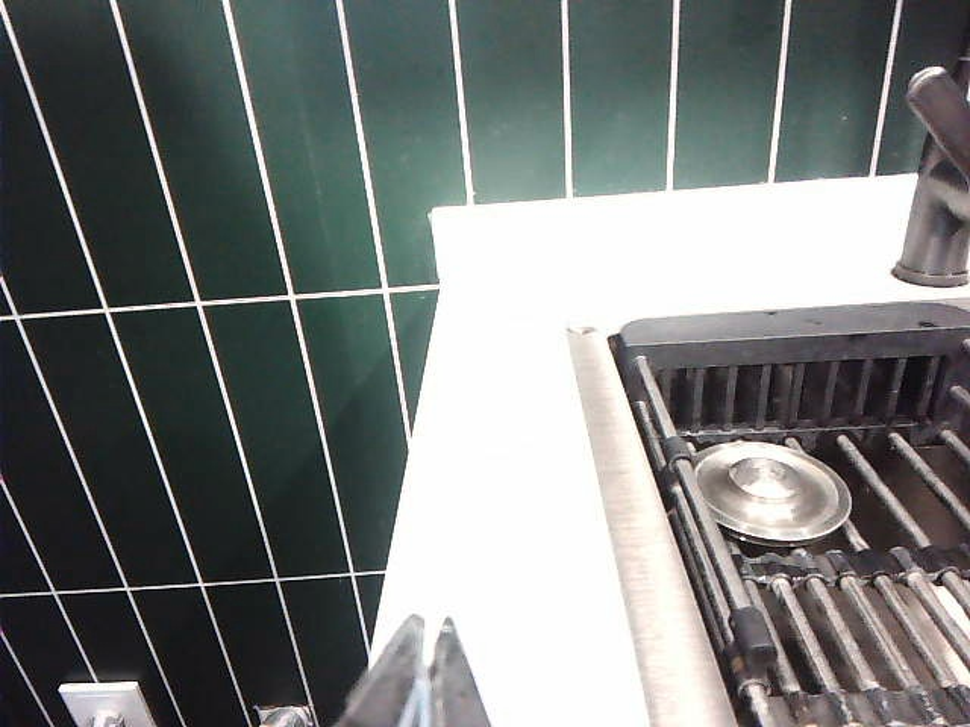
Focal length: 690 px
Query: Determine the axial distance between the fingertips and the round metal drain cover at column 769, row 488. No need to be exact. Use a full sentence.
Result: For the fingertips to be even with the round metal drain cover at column 769, row 488, the arm must advance 23 centimetres.
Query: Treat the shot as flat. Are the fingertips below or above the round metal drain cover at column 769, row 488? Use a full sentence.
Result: In the shot, the fingertips are below the round metal drain cover at column 769, row 488.
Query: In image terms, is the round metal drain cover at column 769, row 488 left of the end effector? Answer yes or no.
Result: no
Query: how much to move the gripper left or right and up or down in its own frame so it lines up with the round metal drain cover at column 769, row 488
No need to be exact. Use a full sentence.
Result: To line the gripper up with the round metal drain cover at column 769, row 488 in its own frame, it should move 15 centimetres to the right and 16 centimetres down.
